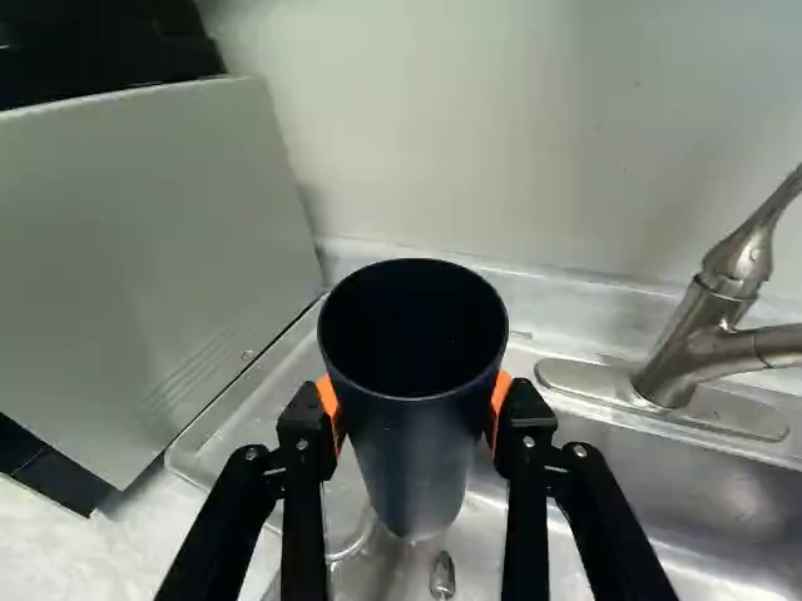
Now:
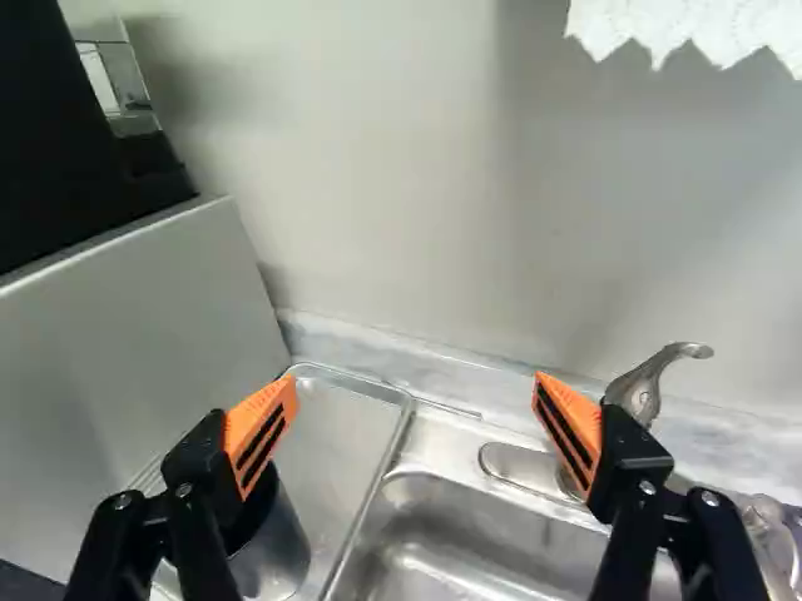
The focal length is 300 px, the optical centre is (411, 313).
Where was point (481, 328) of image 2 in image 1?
[536, 231]
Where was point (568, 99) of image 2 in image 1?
out of view
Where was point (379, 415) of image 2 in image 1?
hidden
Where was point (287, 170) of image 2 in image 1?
[319, 54]
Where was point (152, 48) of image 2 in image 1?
out of view
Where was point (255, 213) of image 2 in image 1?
[284, 118]
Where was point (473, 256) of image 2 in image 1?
[531, 133]
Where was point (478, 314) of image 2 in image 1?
[532, 213]
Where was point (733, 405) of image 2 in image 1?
out of view
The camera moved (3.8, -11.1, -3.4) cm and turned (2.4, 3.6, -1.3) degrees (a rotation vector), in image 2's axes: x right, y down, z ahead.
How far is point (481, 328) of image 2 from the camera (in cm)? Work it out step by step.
Match in image 1: (536, 231)
Lens distortion: small
With the camera's turn undone = (536, 231) rotated by (-2.4, -3.6, 1.3) degrees = (515, 249)
Disparity in y = 249 - 328 = -79 px
Pixels from centre = 249 - 313 = -64 px
Depth = (focal length * move down - pixels from centre * move ahead) / disparity = (300 * (-11.1) - (-64) * (-3.4)) / (-79) = (-3330 - 217.6) / (-79) = -3547.6 / (-79) = 44.9 cm
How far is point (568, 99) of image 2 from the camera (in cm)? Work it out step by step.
Match in image 1: out of view, so can't triangulate
Depth by eye ~ 26.6 cm
